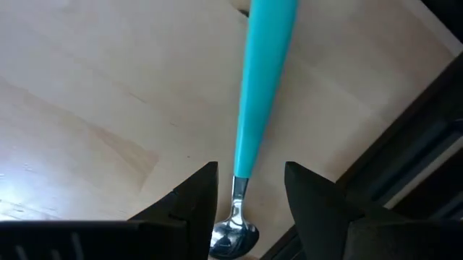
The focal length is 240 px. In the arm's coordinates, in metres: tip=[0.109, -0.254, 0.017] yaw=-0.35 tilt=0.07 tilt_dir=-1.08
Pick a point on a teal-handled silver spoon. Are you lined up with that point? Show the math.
Teal-handled silver spoon: at (264, 87)
Where the gripper would land: (248, 147)
Gap right in the picture ≈ 0.007 m
Gap up in the picture ≈ 0.036 m
Picture right, in the arm's axes = (cos(yaw), sin(yaw)) = (cos(-0.35), sin(-0.35)) = (0.939, -0.343)
Picture up, in the arm's axes = (-sin(yaw), cos(yaw)) = (0.343, 0.939)
Move = gap right × picture right + gap up × picture up = 0.007 × (0.939, -0.343) + 0.036 × (0.343, 0.939) = (0.019, 0.031) m
Target = tip + move = (0.109, -0.254) + (0.019, 0.031) = (0.128, -0.223) m
Distance to move = √(0.019² + 0.031²) = 0.036 m
Lined up (within 0.02 m)? 0.036 ≥ 0.02, so no
